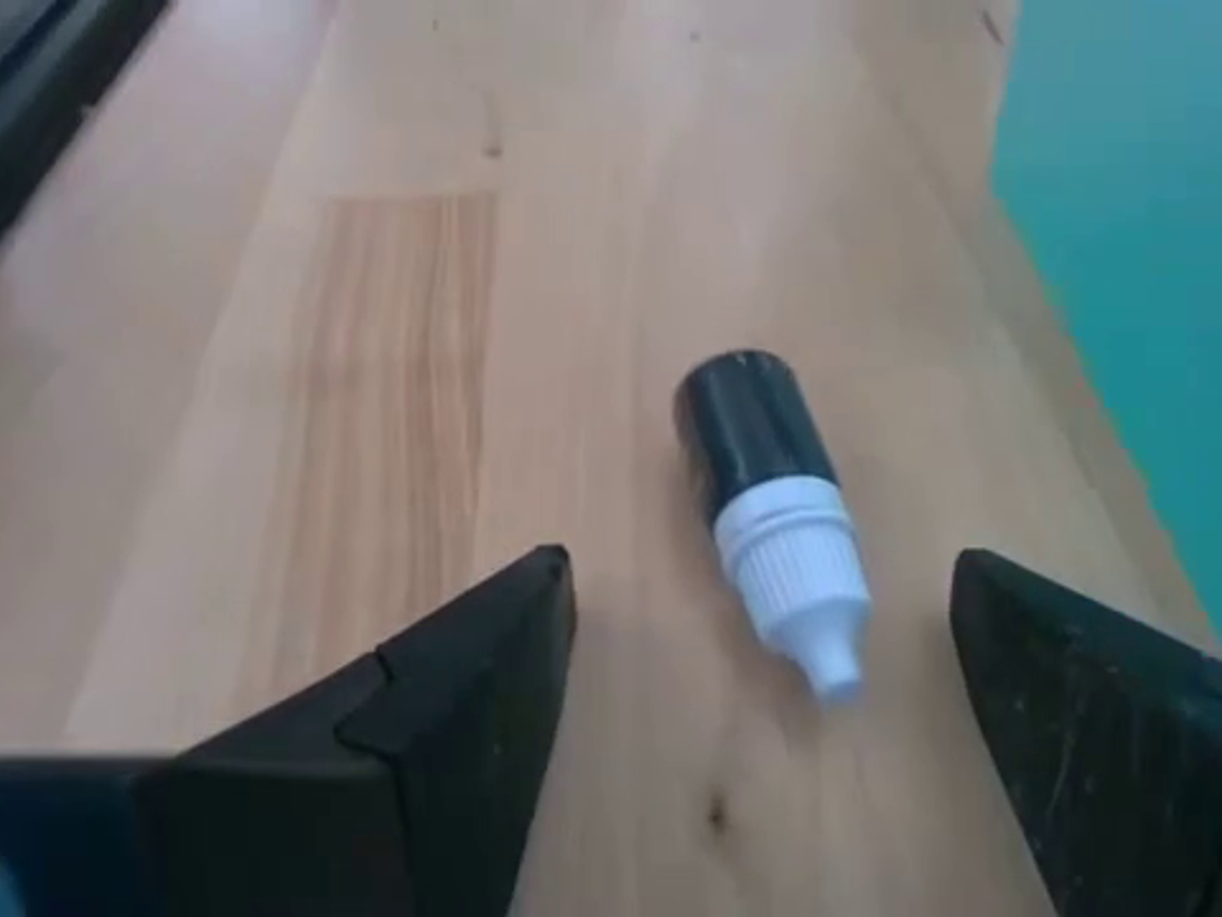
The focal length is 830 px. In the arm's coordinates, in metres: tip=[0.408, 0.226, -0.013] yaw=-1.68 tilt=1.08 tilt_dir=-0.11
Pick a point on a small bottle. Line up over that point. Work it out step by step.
Small bottle: at (767, 482)
Spot straight below the gripper: (773, 597)
Gap right in the image ≈ -0.001 m
Gap up in the image ≈ 0.004 m
Image right, in the arm's axes = (cos(yaw), sin(yaw)) = (cos(-1.68), sin(-1.68)) = (-0.109, -0.994)
Image up, in the arm's axes = (-sin(yaw), cos(yaw)) = (0.994, -0.109)
Move = gap right · image right + gap up · image up = -0.001 · (-0.109, -0.994) + 0.004 · (0.994, -0.109) = (0.004, 0.001) m
New position = tip + move = (0.408, 0.226) + (0.004, 0.001) = (0.412, 0.227) m
Length of the move = √(0.004² + 0.001²) = 0.004 m
Lined up already (within 0.02 m)? 0.004 < 0.02, so yes
